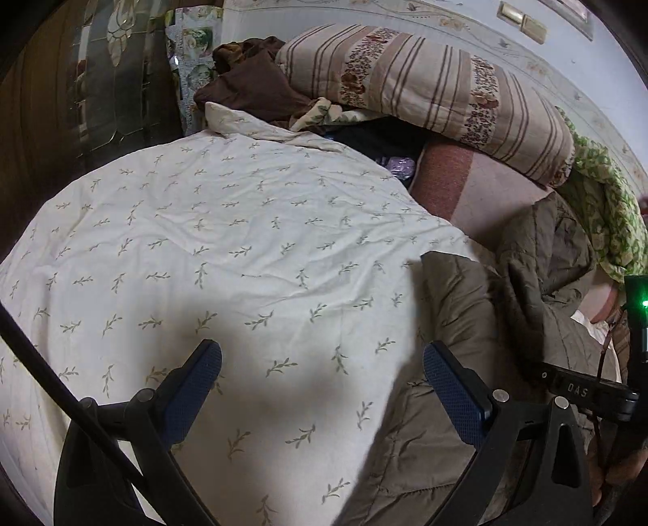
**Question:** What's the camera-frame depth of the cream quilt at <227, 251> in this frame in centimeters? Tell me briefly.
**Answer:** Estimated at 26.7 cm.

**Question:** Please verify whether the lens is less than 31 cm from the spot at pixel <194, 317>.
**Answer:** Yep

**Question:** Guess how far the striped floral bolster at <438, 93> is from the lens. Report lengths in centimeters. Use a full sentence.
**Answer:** The camera is 37.9 cm from the striped floral bolster at <438, 93>.

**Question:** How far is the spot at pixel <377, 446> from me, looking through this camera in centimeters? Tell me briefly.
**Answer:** About 15.9 cm from the camera.

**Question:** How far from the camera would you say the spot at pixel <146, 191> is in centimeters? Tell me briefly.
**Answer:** Depth: 30.2 cm.

